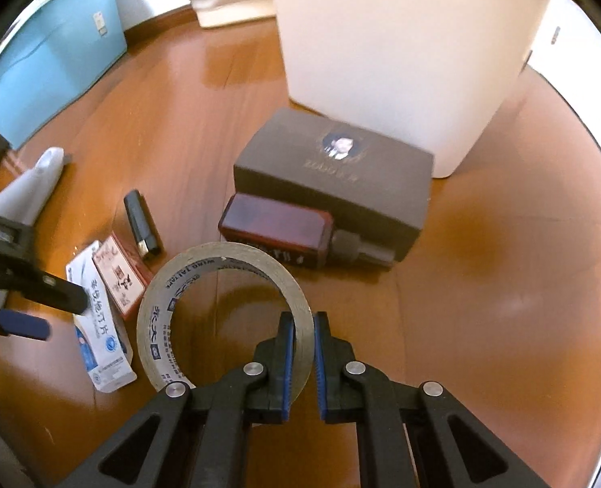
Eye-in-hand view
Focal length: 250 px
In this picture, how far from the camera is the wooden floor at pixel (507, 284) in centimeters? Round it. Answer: 15 cm
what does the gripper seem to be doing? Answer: Gripping a roll of tape
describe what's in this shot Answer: A black two-jaw gripper is at the rim of a tape roll on a shiny brown wood surface, with a dark box, a dark reddish bottle, some small packages and a small black item nearby, and part of another dark gripper-like tool at the left edge.
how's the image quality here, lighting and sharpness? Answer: Fairly bright with some glare on the brown surface, and a bit soft in the fine detail.
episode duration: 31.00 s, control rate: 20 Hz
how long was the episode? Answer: The episode lasted 31.00 s.
